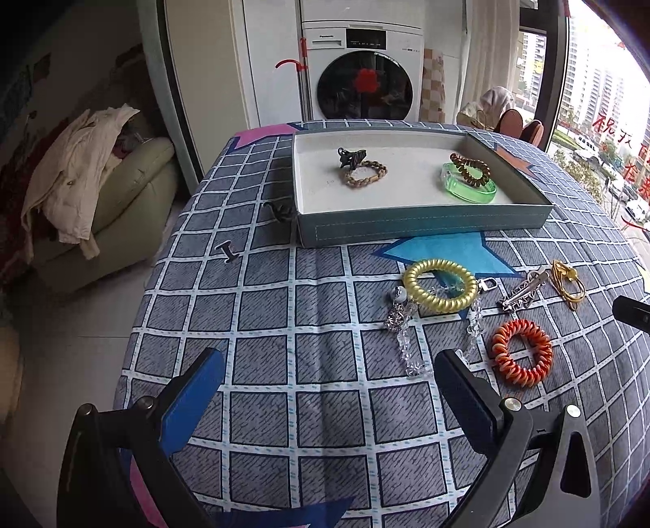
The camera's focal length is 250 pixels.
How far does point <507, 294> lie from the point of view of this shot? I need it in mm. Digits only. 168
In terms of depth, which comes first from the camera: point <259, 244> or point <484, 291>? point <484, 291>
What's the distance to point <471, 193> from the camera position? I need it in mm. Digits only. 233
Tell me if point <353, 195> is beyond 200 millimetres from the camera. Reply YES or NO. YES
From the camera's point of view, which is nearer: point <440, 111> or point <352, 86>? point <352, 86>
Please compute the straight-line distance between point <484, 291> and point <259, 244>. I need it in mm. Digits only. 194
